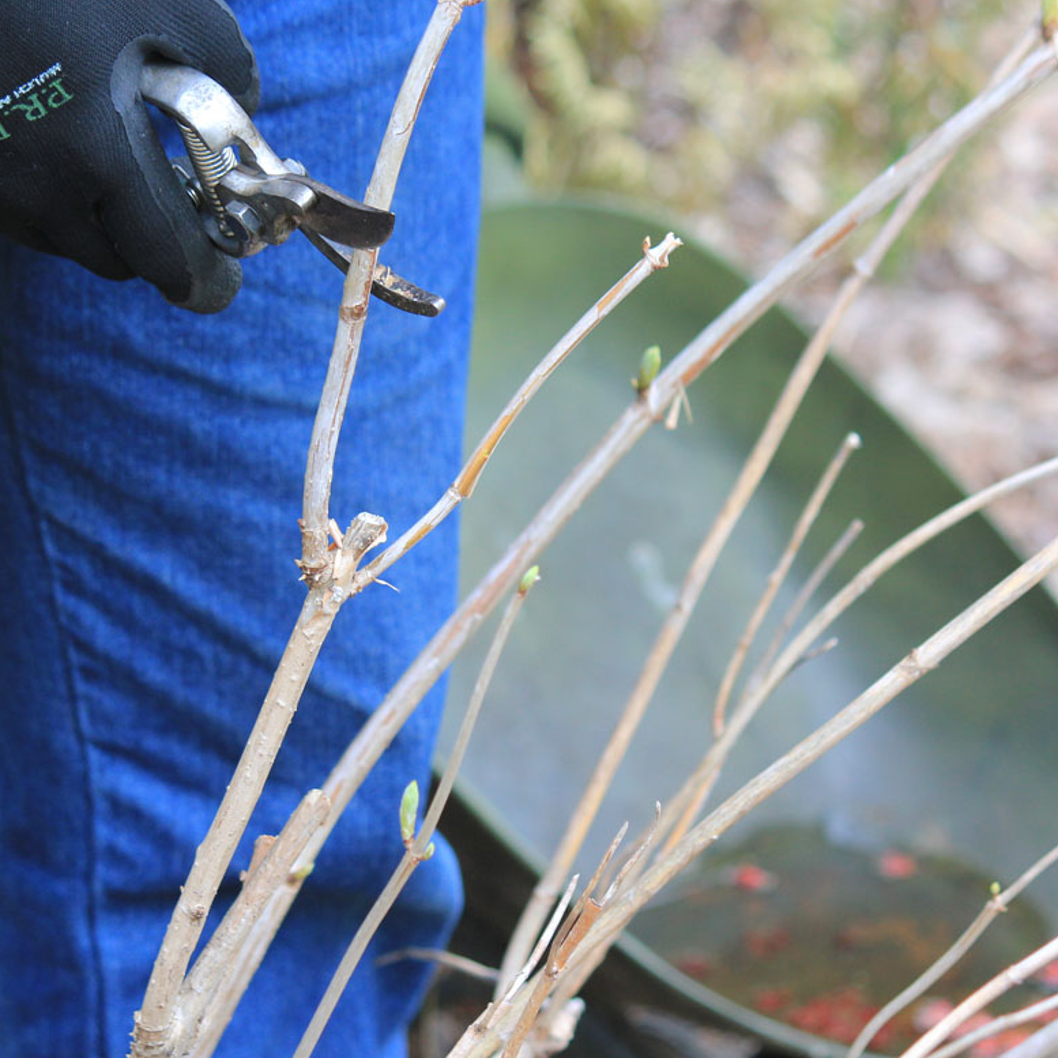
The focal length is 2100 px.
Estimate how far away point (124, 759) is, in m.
0.954
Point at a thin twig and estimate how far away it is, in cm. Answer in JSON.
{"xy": [932, 534], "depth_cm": 82.2}
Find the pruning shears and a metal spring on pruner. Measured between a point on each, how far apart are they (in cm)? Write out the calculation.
Pruning shears: at (266, 188), depth: about 73.8 cm
Metal spring on pruner: at (209, 166), depth: about 75.5 cm
Gap across the image: about 2.4 cm
Depth gap = 75.5 - 73.8 = 1.7 cm
Total distance = sqrt(gap across the image^2 + depth gap^2) = sqrt(2.4^2 + 1.7^2) = 2.9 cm
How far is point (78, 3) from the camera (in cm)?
75.3
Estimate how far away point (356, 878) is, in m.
0.967
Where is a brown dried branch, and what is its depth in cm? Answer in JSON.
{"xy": [523, 401], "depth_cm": 66.8}
